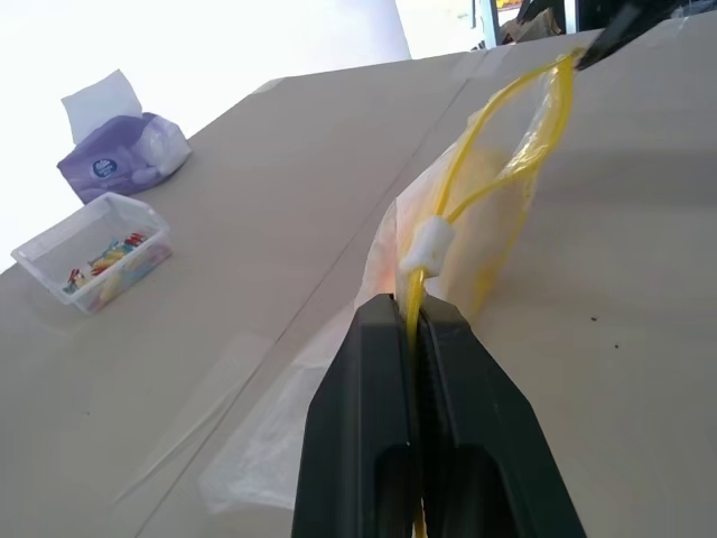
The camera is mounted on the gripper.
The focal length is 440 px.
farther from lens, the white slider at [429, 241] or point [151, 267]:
Point [151, 267].
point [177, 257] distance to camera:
17.0 inches.
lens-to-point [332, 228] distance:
14.9 inches.
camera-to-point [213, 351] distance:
12.2 inches.
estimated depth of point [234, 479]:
9.1 inches.
